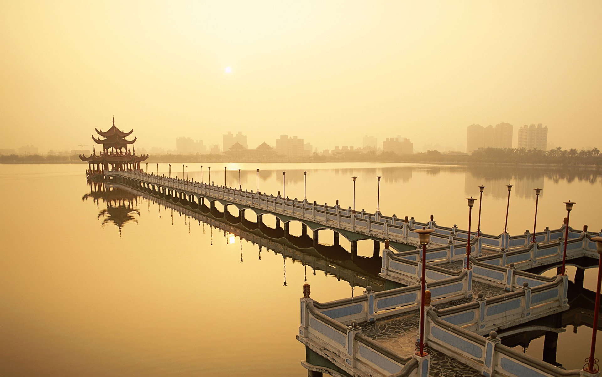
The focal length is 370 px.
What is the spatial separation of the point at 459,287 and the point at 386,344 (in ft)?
16.0

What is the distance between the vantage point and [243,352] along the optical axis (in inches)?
634

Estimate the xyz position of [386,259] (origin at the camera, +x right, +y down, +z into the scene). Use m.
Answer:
(4.01, 3.33, 17.48)

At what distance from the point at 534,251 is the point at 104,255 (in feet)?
101

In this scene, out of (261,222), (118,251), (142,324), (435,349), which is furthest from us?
(261,222)

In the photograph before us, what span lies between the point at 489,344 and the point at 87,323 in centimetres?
1828

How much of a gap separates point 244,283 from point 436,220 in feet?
102

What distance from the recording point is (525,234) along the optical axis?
70.0ft

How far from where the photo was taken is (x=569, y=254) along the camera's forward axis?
20.6 meters

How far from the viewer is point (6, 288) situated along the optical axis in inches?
915

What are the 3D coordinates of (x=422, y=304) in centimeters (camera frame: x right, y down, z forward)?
(273, 260, 831)

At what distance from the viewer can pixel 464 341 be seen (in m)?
9.69

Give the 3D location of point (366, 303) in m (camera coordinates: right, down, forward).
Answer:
(2.14, 3.72, 12.09)

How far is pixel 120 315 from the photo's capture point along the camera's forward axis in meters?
19.5

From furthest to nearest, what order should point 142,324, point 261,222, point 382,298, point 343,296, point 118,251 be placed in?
point 261,222
point 118,251
point 343,296
point 142,324
point 382,298

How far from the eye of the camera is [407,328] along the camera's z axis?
38.7 feet

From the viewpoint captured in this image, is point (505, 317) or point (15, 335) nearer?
point (505, 317)

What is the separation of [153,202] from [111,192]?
19488 millimetres

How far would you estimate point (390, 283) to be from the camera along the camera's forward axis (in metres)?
17.5

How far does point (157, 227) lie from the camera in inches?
1698

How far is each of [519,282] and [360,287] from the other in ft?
36.0

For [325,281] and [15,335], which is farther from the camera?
[325,281]

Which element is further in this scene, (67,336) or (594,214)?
(594,214)
